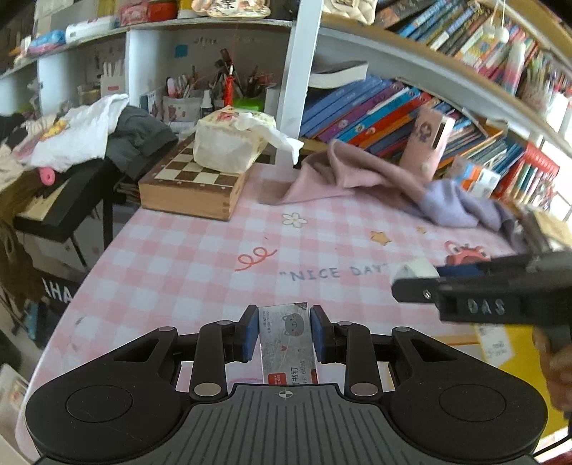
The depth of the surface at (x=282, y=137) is 34 centimetres.
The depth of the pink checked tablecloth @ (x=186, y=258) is 32 centimetres.
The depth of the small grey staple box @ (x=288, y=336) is 12 centimetres.
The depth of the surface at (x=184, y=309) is 27 centimetres.
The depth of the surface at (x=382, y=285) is 34 centimetres.
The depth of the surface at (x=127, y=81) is 48 centimetres.
